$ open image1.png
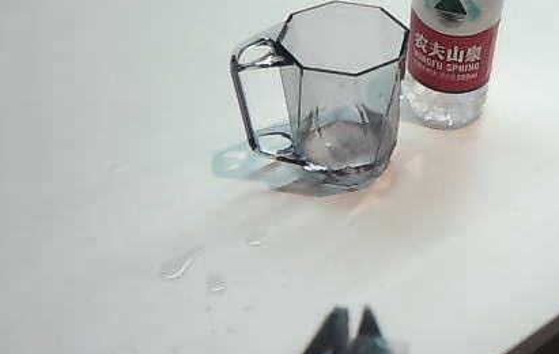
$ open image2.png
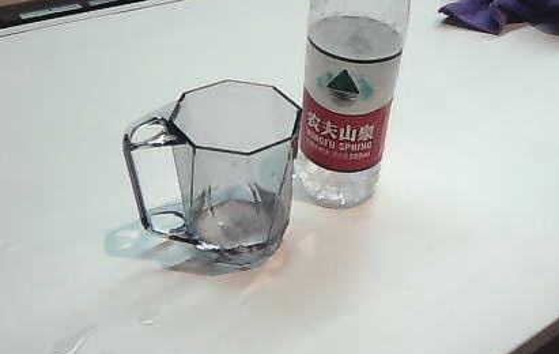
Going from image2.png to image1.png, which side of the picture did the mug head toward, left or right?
Right
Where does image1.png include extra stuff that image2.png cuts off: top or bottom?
Bottom
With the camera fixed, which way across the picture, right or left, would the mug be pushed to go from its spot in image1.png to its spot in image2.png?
Left
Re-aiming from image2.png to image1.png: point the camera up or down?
Down
